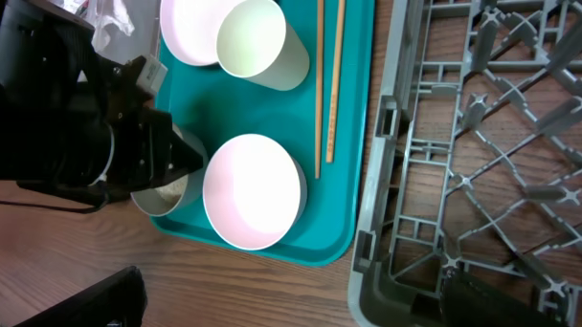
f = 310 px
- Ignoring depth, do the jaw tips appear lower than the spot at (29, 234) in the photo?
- yes
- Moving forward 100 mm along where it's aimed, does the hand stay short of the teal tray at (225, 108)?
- yes
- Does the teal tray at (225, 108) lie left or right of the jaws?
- left
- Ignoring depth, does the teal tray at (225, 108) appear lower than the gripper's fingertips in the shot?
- no
